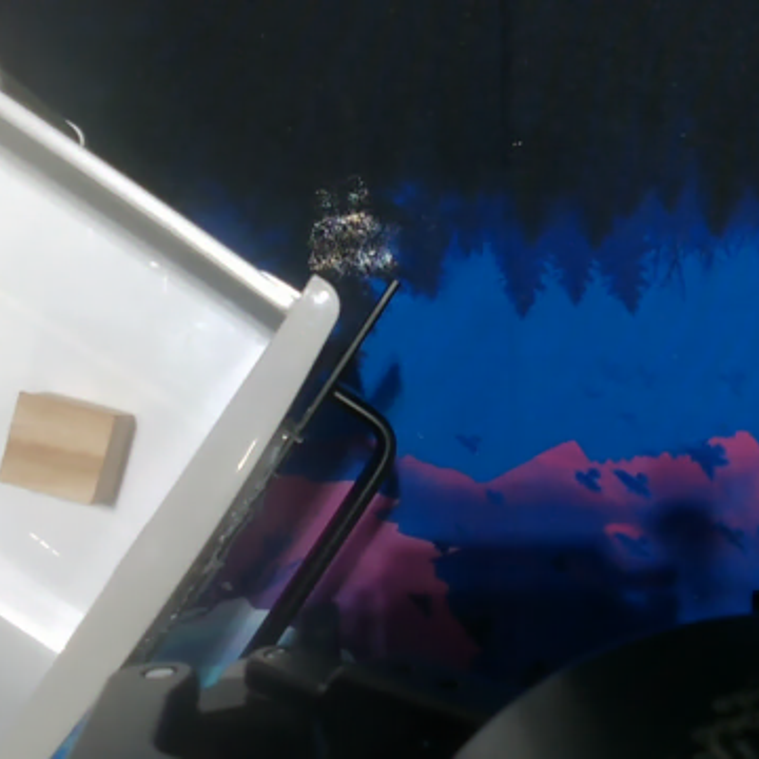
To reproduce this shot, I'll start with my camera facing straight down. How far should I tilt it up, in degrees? 1
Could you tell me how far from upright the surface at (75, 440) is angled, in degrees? 81
